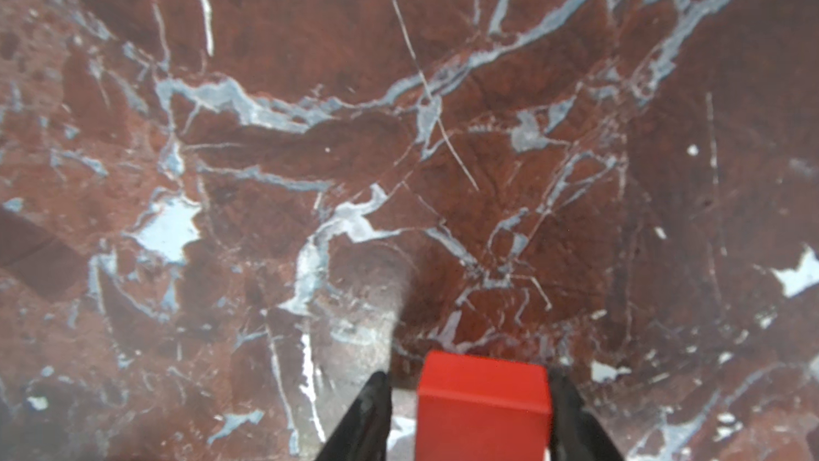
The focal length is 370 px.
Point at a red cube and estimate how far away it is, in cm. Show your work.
Position in the image: (483, 426)
Edges: (416, 427), (549, 433)
Apparent size = √((549 - 416)² + (433 - 427)²) = 133 px
True size ≈ 3.0 cm
Depth = focal length × true size / apparent size = 370 × 3.0 / 133 = 8.3 cm
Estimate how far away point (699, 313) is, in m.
0.089
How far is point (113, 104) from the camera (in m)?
0.094
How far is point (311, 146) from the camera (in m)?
0.091
